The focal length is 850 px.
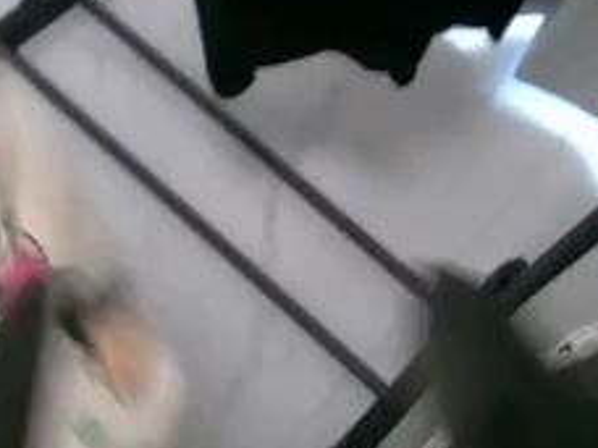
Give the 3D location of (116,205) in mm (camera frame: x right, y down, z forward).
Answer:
(-236, -24, 1076)

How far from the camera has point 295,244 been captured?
3.657ft

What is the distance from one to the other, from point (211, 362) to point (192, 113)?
35.0 centimetres

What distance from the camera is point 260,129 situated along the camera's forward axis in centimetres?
117.7

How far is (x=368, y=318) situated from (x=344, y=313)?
0.031 m

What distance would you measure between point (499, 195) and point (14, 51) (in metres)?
0.688

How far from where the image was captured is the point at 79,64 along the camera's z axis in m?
1.154

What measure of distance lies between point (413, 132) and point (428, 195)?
0.096m

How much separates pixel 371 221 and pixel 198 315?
0.271 meters

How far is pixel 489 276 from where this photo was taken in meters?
1.163

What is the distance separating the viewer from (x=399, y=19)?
2.541ft

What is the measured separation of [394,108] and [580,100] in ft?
0.791

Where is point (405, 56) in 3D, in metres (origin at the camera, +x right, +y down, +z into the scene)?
(0.092, -0.151, 0.814)

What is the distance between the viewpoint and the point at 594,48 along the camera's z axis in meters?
1.159

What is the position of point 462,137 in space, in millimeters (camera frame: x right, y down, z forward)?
(219, -117, 1238)

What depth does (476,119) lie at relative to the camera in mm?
1254

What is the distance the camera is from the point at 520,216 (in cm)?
120.5

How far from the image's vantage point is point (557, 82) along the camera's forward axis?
1.223m
